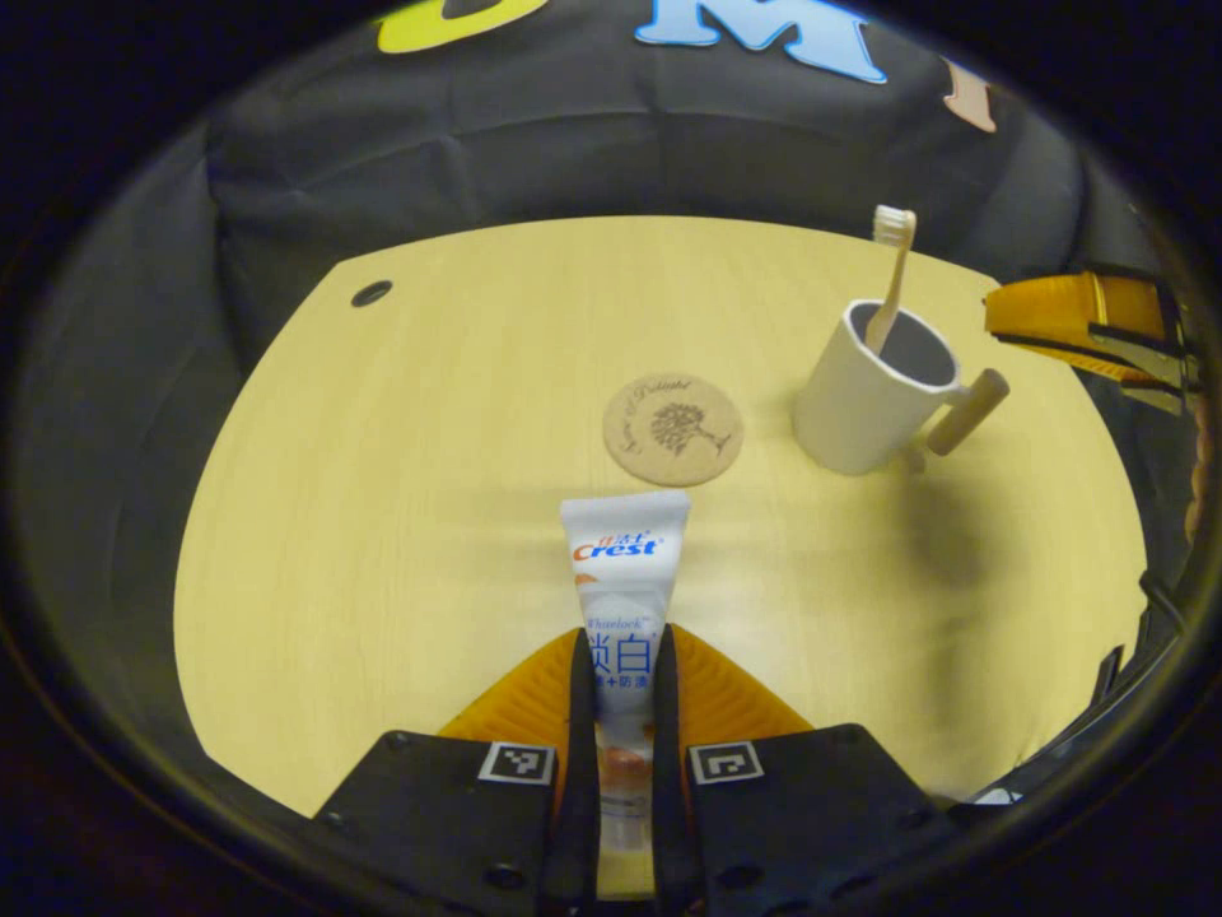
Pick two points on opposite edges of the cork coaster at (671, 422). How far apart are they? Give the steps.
Real size ≈ 9.4 cm
Edges: (603, 429), (742, 429)
Size in the image = 742 − 603 = 139 px
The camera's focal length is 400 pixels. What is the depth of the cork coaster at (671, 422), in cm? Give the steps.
Depth = focal length × real size ÷ size in the image = 400 × 9.4 ÷ 139 = 27.1 cm
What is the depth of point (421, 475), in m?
0.251
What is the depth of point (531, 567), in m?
0.220
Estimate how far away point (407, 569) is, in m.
0.216
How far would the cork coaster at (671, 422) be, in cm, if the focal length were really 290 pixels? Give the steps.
Depth = focal length × real size ÷ size in the image = 290 × 9.4 ÷ 139 = 19.6 cm
